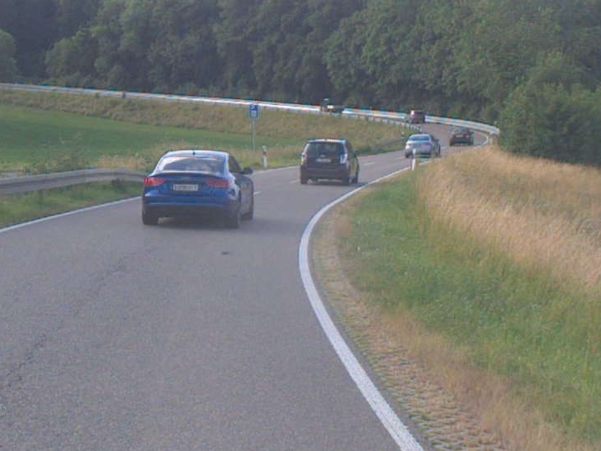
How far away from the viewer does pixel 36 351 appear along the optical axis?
31.9ft

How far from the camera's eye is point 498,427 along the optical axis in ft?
25.6

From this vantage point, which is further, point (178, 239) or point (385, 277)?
point (178, 239)

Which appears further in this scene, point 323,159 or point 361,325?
point 323,159

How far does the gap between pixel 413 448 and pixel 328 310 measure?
6.22m

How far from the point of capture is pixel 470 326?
12.0m

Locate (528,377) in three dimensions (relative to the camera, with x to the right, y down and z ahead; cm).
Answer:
(151, 97, 922)

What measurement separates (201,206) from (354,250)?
10.7 ft

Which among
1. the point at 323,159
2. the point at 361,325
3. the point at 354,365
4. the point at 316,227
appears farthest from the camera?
the point at 323,159

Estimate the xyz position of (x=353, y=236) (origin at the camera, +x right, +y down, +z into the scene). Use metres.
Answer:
(0.90, 0.18, 23.30)

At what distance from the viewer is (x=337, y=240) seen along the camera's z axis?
22.6 meters

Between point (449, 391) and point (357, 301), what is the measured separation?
205 inches

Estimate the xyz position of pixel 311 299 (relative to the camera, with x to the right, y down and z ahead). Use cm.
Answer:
(11, 73, 1398)

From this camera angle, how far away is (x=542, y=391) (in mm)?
8731

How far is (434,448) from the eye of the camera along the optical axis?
7137 millimetres

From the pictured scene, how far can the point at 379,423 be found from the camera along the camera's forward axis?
7768 mm

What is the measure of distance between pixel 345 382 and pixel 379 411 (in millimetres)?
950

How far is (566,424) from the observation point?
25.0 ft

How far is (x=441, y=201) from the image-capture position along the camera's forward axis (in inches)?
1052

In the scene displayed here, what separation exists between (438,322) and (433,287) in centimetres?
248

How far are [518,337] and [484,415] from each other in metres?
2.21

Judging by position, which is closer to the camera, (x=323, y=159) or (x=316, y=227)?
(x=316, y=227)

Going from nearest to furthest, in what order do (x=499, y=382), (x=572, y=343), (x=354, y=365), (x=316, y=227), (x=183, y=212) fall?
(x=499, y=382) < (x=354, y=365) < (x=572, y=343) < (x=183, y=212) < (x=316, y=227)
